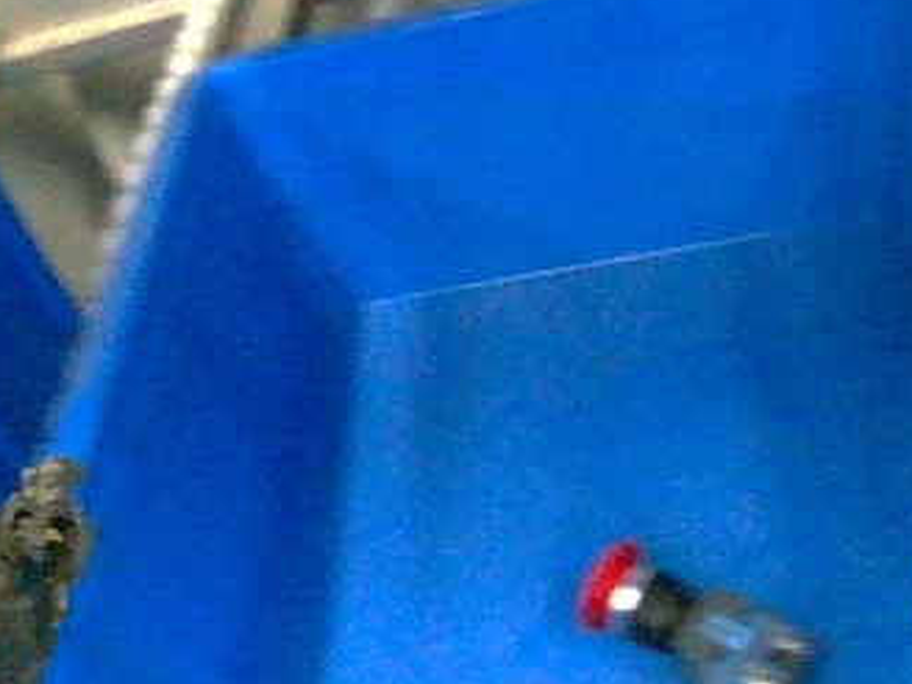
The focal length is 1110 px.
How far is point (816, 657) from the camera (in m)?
0.409
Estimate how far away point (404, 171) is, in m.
0.577
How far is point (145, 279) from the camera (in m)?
0.435
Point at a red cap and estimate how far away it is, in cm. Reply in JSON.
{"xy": [621, 560], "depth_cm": 44.4}
